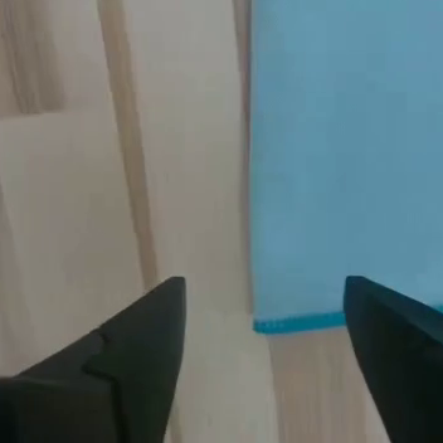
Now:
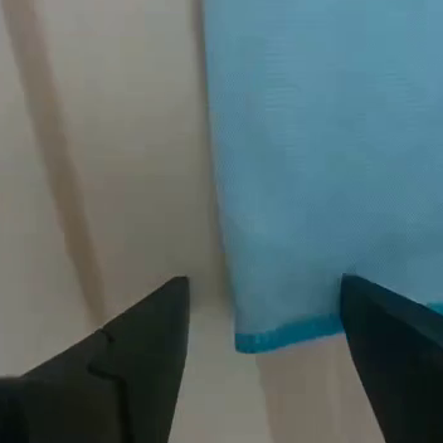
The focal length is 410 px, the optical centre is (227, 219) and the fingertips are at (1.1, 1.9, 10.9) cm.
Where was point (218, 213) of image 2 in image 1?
[248, 230]
